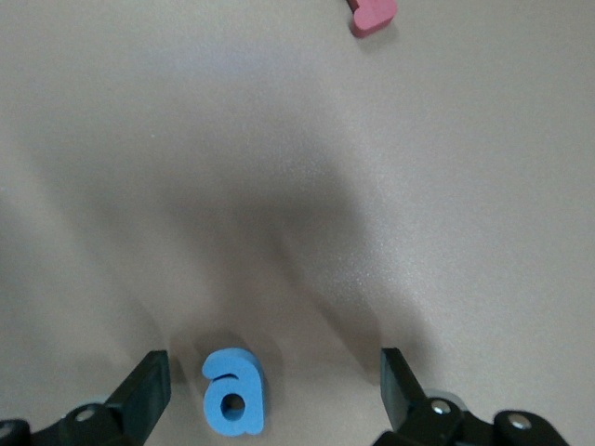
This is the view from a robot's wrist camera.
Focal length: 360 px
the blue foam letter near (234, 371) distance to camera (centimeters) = 14
